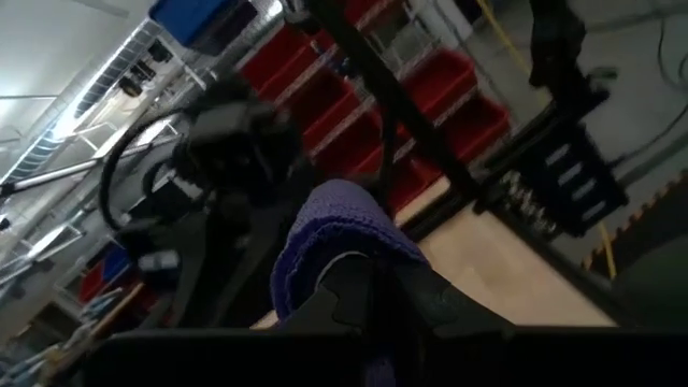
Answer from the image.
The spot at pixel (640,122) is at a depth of 1.70 m.
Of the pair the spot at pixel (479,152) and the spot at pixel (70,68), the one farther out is the spot at pixel (70,68).
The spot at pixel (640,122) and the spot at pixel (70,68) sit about 4.60 m from each other.
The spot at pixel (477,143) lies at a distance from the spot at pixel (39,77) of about 3.90 m.
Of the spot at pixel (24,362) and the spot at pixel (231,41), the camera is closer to the spot at pixel (231,41).
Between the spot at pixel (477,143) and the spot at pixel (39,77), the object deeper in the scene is the spot at pixel (39,77).
